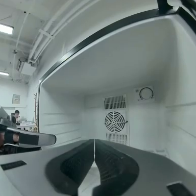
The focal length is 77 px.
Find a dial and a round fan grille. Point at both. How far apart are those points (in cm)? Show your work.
Dial: pixel (145, 93), depth ≈ 23.0 cm
Round fan grille: pixel (115, 121), depth ≈ 27.7 cm
Gap across the image ≈ 13.8 cm
Depth gap = 27.7 - 23.0 = 4.7 cm
Total distance = √(gap across the image² + depth gap²) = √(13.8² + 4.7²) = 14.6 cm
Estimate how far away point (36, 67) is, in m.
2.363
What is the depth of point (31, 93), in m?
2.731
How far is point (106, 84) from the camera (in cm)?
26.7
